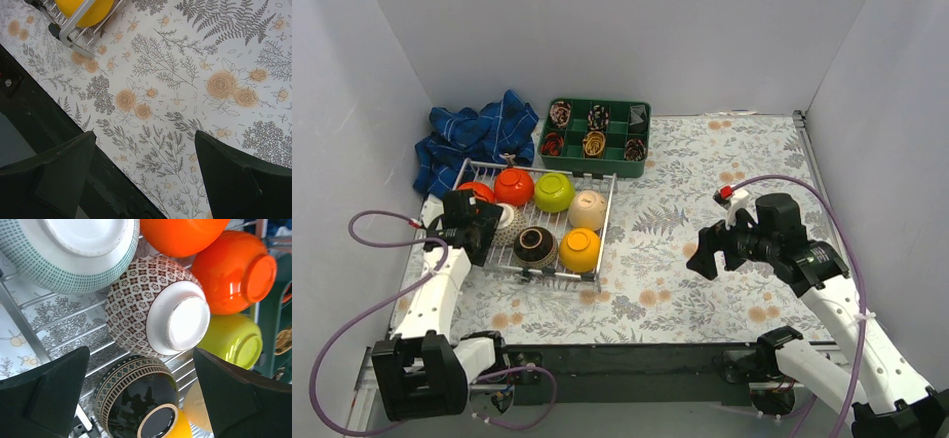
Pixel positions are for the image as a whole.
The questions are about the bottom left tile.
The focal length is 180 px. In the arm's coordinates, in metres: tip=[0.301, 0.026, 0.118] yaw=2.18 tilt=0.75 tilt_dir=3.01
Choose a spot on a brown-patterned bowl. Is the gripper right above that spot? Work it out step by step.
Brown-patterned bowl: pixel (155, 315)
Spot straight below the gripper: (124, 339)
Gap right in the picture ≈ 0.017 m
Gap up in the picture ≈ 0.028 m
Picture right, in the arm's axes = (cos(yaw), sin(yaw)) = (cos(2.18), sin(2.18)) = (-0.572, 0.820)
Picture up, in the arm's axes = (-sin(yaw), cos(yaw)) = (-0.820, -0.572)
Move = gap right · picture right + gap up · picture up = 0.017 · (-0.572, 0.820) + 0.028 · (-0.820, -0.572) = (-0.033, -0.002) m
Goal = tip + move = (0.301, 0.026) + (-0.033, -0.002) = (0.268, 0.024) m
Distance to move = √((-0.033)² + (-0.002)²) = 0.033 m
Lined up (within 0.02 m)? 0.033 ≥ 0.02, so no
